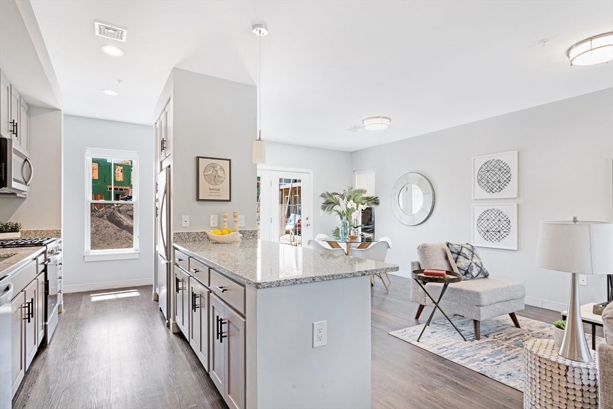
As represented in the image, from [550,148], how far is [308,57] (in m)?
3.23

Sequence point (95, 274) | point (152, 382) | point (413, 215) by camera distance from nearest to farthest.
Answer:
point (152, 382) < point (95, 274) < point (413, 215)

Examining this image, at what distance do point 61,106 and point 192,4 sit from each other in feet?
8.20

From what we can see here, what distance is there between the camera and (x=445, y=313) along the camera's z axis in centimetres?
334

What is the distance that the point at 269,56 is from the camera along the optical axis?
113 inches

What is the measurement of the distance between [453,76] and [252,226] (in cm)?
247

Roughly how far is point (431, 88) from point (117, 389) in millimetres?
3795

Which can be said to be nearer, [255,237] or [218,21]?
[218,21]

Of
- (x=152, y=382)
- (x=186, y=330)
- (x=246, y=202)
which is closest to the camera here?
(x=152, y=382)

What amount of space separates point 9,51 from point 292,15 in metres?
1.98

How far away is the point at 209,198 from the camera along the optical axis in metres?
3.29

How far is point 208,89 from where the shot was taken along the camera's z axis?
329 centimetres

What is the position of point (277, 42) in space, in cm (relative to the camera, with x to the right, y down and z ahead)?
(-22, -125, 262)

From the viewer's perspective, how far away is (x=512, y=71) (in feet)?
10.4

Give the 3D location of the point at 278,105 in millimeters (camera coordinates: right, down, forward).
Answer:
(-343, -1223, 4188)

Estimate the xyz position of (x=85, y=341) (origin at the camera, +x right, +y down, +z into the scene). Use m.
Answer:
(-1.96, 1.21, 3.01)

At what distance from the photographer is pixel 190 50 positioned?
2779 millimetres

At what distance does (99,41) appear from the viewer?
8.68ft

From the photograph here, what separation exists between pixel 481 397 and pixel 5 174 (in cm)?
374

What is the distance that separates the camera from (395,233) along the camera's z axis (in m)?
6.35

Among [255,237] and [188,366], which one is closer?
[188,366]

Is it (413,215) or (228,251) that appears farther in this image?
(413,215)

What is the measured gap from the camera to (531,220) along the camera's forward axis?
14.1ft
